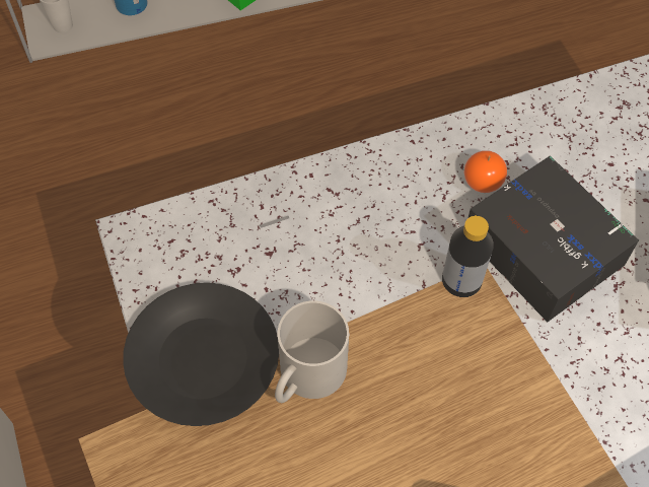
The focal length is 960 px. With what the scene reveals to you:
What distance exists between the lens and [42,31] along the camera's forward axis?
7.774ft

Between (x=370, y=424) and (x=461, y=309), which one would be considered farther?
(x=461, y=309)

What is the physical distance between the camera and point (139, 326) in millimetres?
1275

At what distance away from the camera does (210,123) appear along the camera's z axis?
2.238 metres

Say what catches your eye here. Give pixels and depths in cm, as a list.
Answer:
- box (553, 237): 129.0 cm
- mug (311, 344): 128.2 cm
- plate (201, 354): 127.4 cm
- bottle (467, 258): 123.4 cm

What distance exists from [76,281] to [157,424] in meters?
0.869

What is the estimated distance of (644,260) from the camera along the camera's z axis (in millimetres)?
1355

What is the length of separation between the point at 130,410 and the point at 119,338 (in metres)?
0.160

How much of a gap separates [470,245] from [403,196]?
0.686ft

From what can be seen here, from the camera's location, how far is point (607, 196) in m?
1.409

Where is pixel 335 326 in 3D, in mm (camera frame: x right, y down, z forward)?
(14, 106, 1230)

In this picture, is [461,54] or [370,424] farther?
[461,54]

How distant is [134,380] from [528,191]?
1.943 ft

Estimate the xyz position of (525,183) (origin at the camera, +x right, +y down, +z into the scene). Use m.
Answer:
(0.281, -0.084, 1.335)

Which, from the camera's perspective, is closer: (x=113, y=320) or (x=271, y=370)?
(x=271, y=370)

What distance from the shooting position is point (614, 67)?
1.534 m

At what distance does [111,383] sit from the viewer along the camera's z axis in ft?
6.267

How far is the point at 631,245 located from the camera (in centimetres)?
128.5
